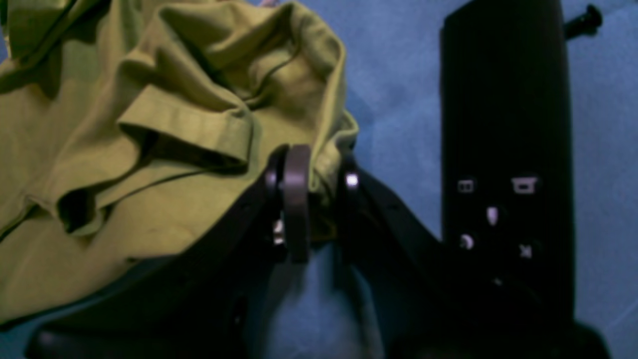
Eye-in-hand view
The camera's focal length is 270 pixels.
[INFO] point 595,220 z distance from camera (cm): 9.5
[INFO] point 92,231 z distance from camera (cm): 15.0
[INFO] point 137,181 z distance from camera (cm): 13.9
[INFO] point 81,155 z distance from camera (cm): 14.2
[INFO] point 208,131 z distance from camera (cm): 12.1
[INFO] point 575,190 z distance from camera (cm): 9.7
